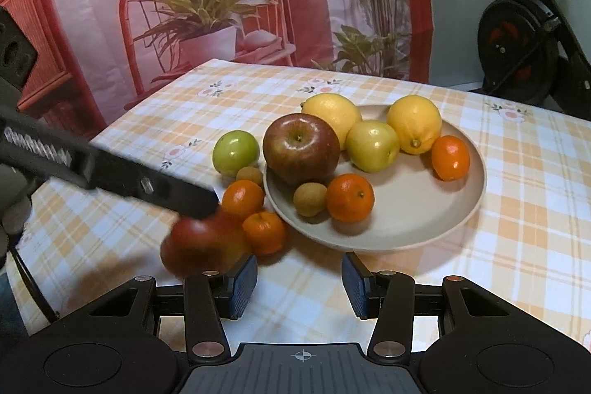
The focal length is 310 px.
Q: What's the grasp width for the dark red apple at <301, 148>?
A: 2.4 inches
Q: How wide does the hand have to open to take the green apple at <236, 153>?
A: 1.9 inches
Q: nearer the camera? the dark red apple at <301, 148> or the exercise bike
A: The dark red apple
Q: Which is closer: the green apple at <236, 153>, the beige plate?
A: The beige plate
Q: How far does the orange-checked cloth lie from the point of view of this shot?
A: 8.1 inches
